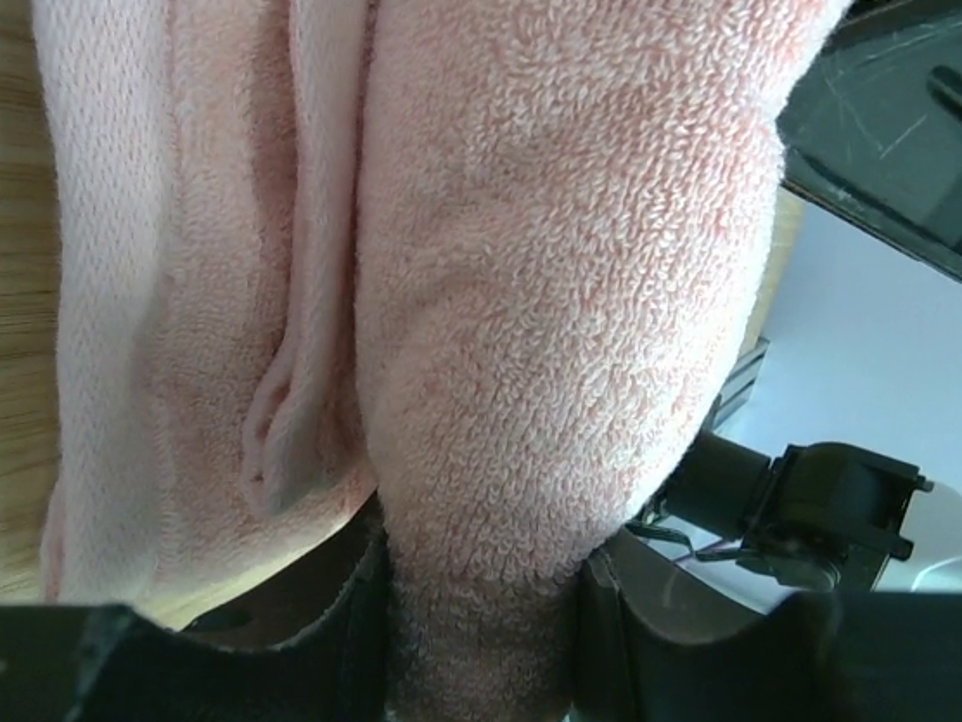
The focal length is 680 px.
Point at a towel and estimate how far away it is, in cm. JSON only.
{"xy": [426, 244], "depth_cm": 9.9}
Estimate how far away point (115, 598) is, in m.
0.126
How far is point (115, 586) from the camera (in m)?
0.124
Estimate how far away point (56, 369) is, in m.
0.102
